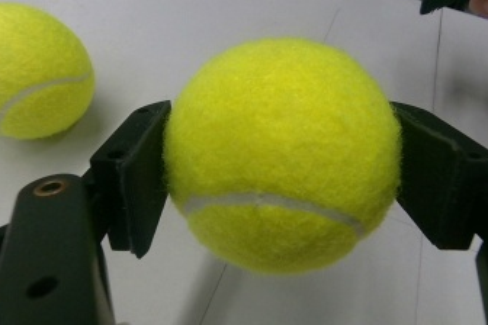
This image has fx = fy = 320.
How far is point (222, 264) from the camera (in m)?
0.152
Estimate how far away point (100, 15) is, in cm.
24.7
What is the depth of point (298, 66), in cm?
6.8
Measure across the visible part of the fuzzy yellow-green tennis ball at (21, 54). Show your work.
True size ≈ 6.2 cm
Edges: (21, 5), (21, 138)
Size in the image = 138 - 5 = 133 px
